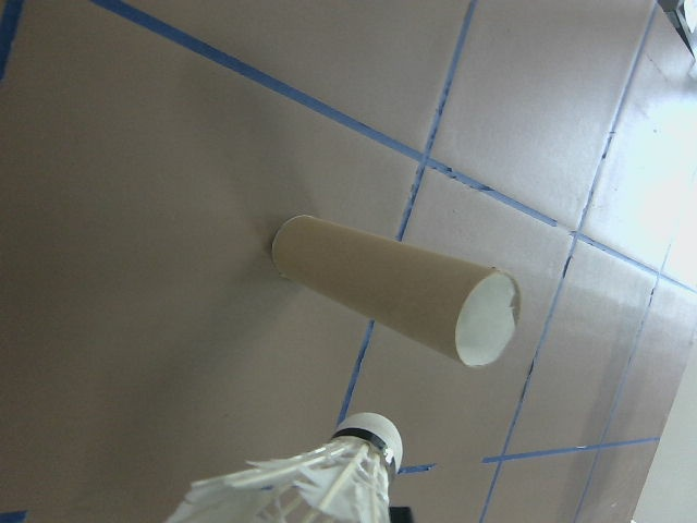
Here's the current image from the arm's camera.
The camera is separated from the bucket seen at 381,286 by 367 mm.
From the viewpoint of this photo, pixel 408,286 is 348 mm away.
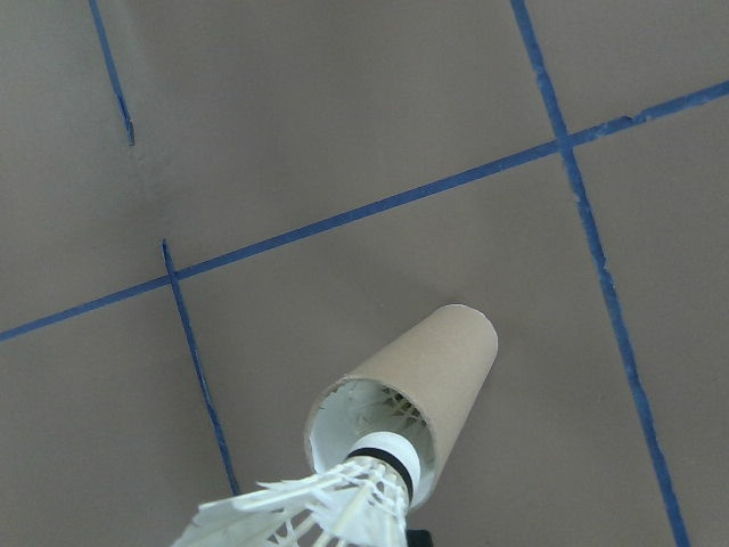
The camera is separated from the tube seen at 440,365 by 291 mm.
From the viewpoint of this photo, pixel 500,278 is 446 mm away.
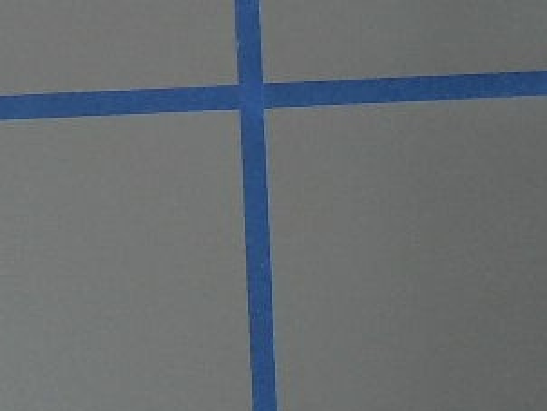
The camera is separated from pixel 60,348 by 350 mm.
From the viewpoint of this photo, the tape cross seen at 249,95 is 345 mm away.
